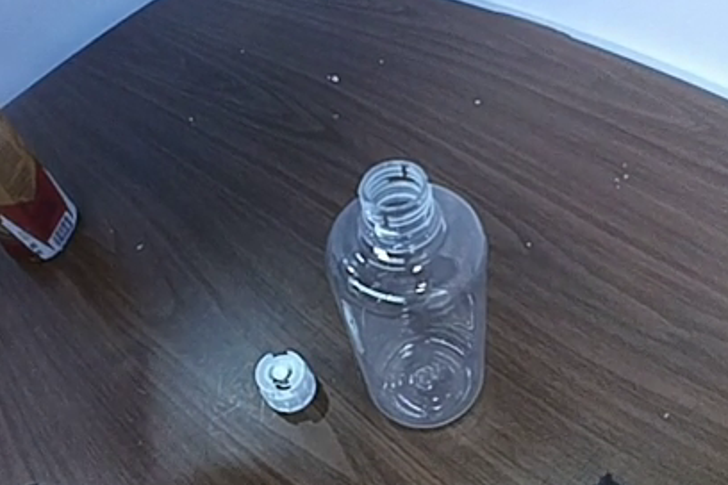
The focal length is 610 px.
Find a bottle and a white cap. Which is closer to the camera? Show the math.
Bottle: at (407, 243), depth: about 22.7 cm
White cap: at (286, 380), depth: about 34.5 cm
Depths: 22.7 < 34.5
Answer: bottle
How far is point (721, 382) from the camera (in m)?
0.29
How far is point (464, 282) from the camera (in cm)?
23.2
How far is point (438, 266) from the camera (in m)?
0.23
